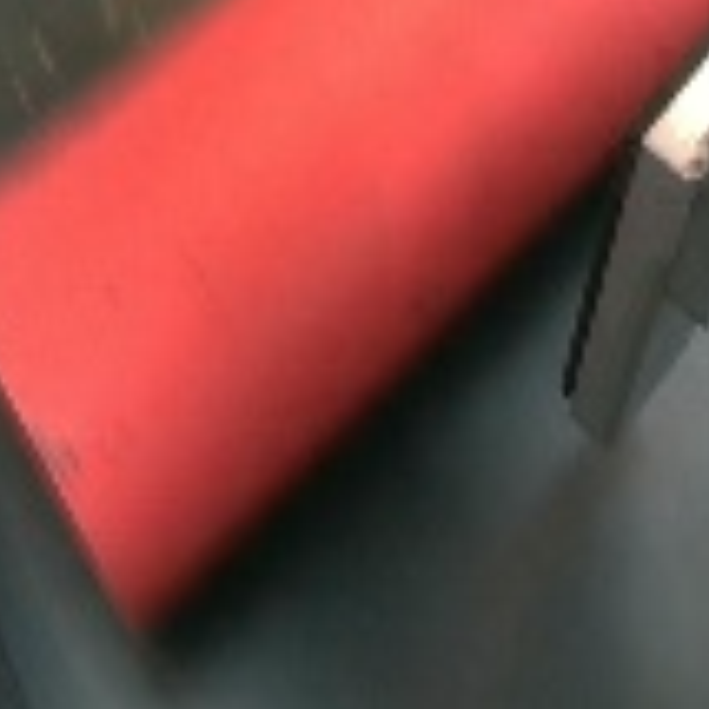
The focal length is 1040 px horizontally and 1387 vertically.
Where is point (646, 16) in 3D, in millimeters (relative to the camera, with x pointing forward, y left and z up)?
(152, -43, 37)

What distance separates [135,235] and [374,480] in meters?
0.045

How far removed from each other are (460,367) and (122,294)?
0.055m

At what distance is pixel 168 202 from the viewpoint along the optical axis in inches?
4.95

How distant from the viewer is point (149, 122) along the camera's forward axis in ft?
0.430

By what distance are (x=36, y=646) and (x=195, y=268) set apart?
0.154 feet

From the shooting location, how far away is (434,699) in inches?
5.38

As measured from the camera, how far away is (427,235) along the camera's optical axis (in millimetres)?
130

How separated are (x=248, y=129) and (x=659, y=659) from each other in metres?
0.075

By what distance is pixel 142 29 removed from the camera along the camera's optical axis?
0.590 feet

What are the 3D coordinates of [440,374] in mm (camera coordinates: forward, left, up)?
(154, -13, -2)

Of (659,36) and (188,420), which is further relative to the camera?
(659,36)

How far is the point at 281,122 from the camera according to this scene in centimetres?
13.0

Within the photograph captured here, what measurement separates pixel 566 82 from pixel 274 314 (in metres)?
0.050

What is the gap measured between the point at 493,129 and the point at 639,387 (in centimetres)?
3.3

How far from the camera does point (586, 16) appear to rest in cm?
14.7

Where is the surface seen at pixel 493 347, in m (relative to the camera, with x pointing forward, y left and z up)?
(0.156, -0.021, 0.001)

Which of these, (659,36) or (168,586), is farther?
(659,36)

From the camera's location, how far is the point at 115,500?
0.122 meters

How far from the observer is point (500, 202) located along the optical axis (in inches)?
5.52
